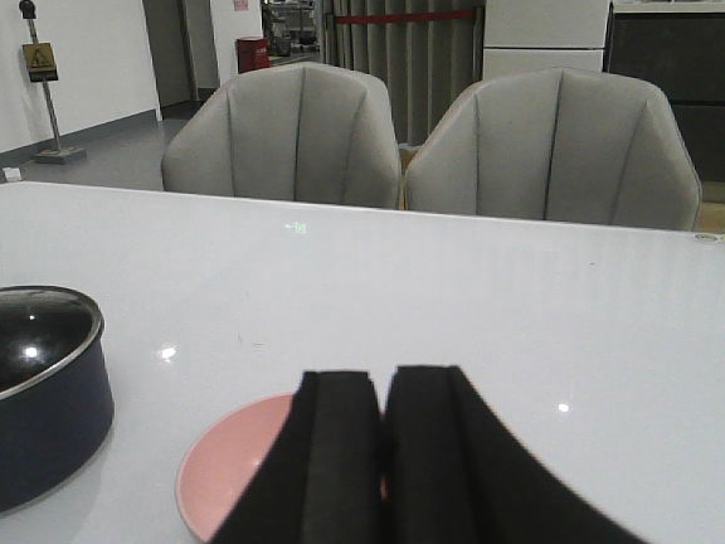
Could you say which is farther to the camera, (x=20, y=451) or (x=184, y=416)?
(x=184, y=416)

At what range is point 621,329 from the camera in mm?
601

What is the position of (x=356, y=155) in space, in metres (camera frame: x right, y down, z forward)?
(-0.011, -0.220, 1.164)

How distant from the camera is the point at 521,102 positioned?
3.673ft

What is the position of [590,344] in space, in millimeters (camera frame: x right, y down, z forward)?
(212, 67, 580)

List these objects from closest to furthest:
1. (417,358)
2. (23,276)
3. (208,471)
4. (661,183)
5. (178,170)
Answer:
(208,471), (417,358), (23,276), (661,183), (178,170)

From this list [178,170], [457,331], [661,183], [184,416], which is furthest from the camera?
[178,170]

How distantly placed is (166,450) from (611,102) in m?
0.923

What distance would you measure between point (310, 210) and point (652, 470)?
622mm

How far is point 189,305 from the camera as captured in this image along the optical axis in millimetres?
674

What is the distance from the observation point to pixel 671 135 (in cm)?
98.4

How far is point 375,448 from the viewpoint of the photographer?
0.295 feet

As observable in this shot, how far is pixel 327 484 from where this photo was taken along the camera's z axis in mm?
82

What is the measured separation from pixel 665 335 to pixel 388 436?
571 mm

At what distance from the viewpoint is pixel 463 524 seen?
2.95 inches

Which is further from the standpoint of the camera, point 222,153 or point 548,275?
point 222,153

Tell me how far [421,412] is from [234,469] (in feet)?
1.088

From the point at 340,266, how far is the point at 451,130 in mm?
479

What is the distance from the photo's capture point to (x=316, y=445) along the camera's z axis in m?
0.090

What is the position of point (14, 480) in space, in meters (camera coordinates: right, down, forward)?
(-0.220, 0.132, 0.404)

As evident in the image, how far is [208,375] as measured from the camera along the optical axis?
21.77 inches

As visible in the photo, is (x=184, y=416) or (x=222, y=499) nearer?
(x=222, y=499)

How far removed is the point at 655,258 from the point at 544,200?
1.348 ft
